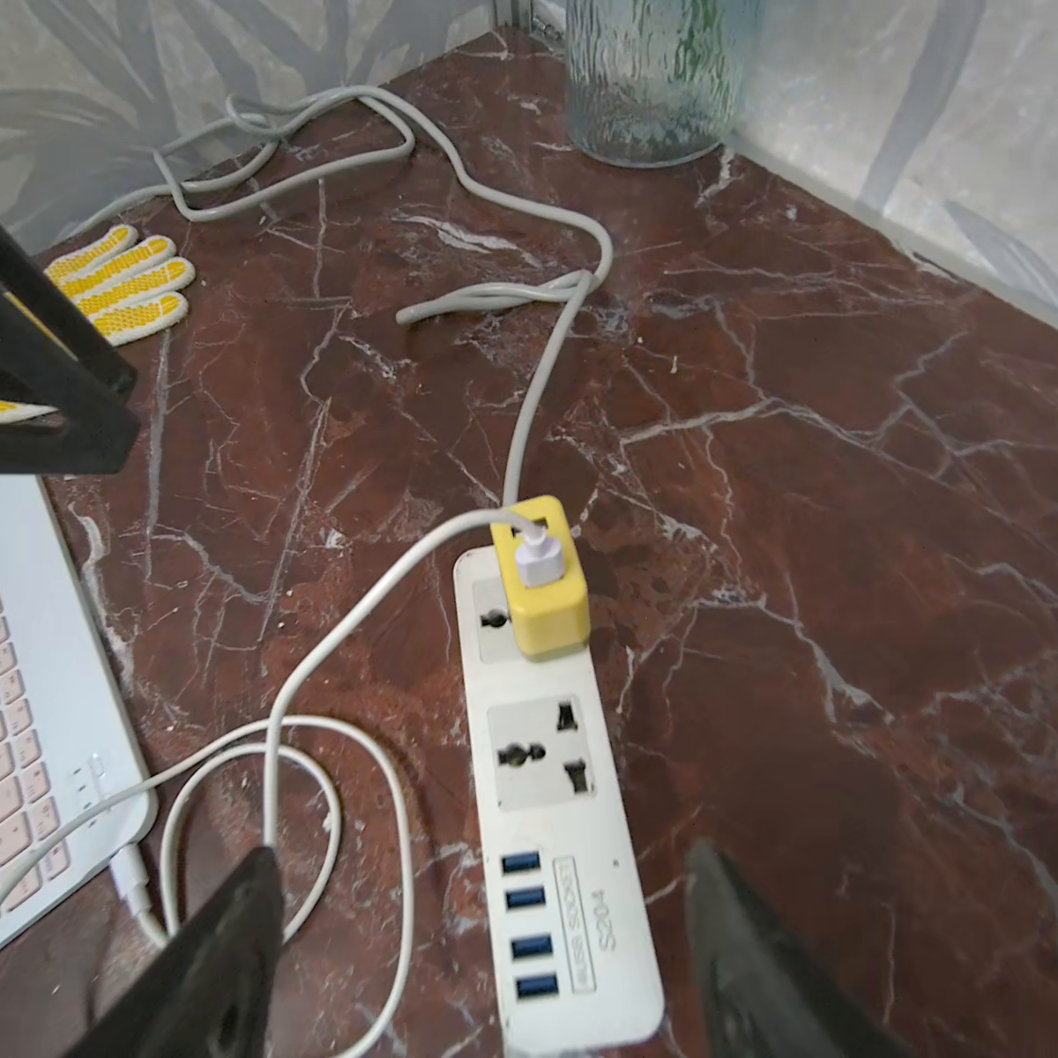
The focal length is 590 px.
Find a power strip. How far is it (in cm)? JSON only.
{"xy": [579, 986], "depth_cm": 17.7}
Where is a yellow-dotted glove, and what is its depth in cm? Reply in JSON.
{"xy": [126, 273], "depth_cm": 42.5}
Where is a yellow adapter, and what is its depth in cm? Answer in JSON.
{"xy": [549, 611], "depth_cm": 19.0}
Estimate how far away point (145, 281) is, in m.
0.42
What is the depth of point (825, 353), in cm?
31.6
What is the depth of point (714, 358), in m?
0.33
